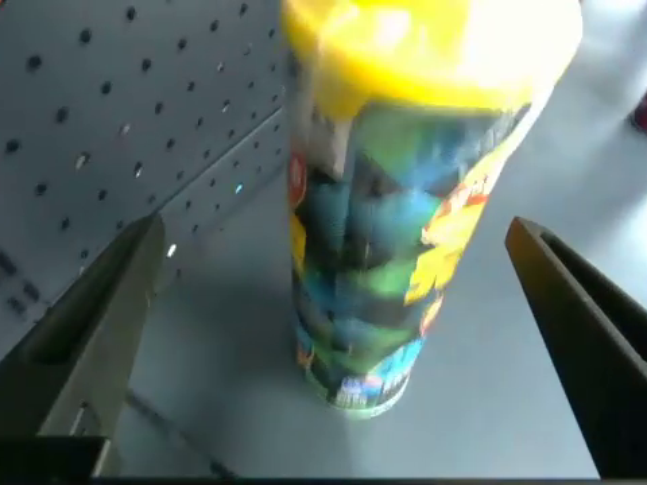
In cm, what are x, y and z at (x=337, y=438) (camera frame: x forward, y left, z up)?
(23.7, -0.8, -10.6)

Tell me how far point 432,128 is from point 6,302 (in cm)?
22.1

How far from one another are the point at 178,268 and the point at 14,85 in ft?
0.503

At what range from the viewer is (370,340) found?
0.179m

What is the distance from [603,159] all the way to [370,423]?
12.15 inches

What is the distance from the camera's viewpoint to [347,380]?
21.2 cm

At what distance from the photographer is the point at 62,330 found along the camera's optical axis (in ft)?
0.269

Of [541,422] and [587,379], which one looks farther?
[541,422]

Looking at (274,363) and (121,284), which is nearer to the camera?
(121,284)

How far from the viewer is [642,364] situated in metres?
0.080

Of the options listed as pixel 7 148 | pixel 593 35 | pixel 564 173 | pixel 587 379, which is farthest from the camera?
pixel 593 35

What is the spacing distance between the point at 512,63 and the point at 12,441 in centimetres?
11.2

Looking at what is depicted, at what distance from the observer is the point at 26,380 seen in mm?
70

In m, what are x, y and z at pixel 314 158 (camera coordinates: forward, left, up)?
(0.123, 0.002, 0.023)

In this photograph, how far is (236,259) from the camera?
1.033 feet

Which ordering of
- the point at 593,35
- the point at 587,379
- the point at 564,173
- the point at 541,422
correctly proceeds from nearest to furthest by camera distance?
the point at 587,379, the point at 541,422, the point at 564,173, the point at 593,35

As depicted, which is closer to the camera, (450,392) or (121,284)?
(121,284)

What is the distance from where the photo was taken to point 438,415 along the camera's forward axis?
0.802 feet

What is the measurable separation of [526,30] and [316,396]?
0.210 metres

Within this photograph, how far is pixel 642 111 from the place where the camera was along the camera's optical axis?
1.337 ft

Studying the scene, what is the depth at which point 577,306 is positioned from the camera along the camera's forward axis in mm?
96

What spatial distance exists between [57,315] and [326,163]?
74 millimetres

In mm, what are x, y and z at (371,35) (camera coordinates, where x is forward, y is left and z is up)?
(96, -10, 44)
